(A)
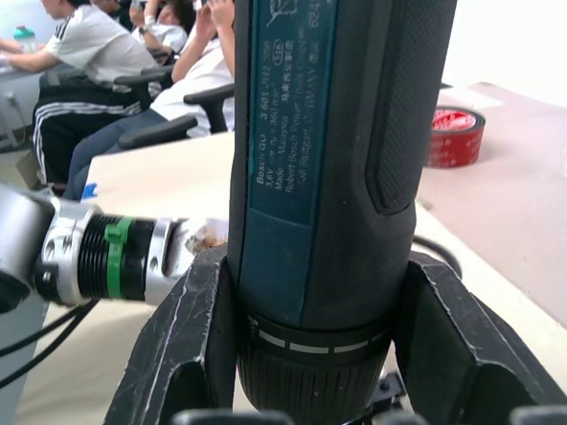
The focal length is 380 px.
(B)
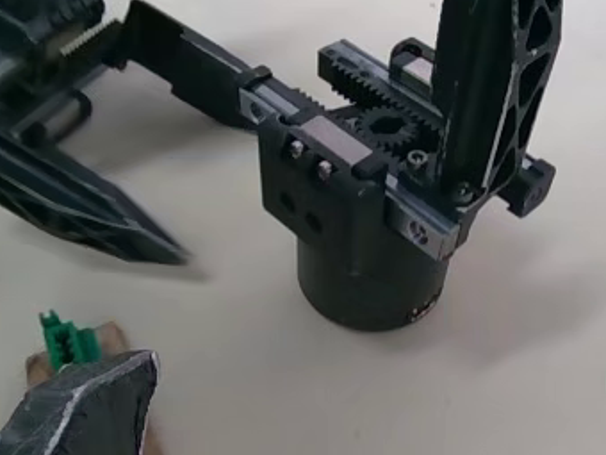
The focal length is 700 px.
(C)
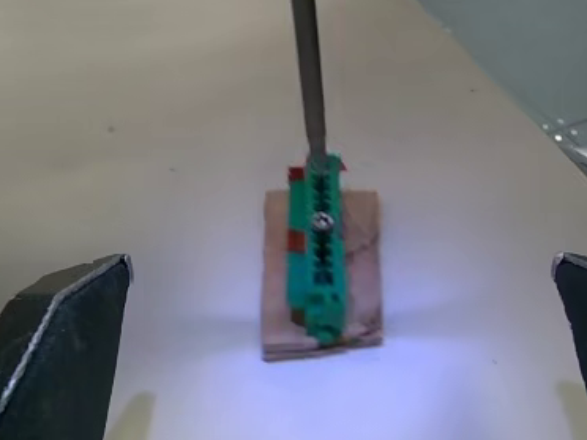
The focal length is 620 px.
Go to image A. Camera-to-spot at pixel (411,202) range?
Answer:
roughly 6.7 cm
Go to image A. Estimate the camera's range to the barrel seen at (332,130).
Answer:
roughly 5.7 cm
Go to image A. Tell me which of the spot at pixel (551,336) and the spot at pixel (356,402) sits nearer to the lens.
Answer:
the spot at pixel (356,402)
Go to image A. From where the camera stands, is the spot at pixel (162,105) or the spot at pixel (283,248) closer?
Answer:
the spot at pixel (283,248)
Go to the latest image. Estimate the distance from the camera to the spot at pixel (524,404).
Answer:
roughly 12.0 cm
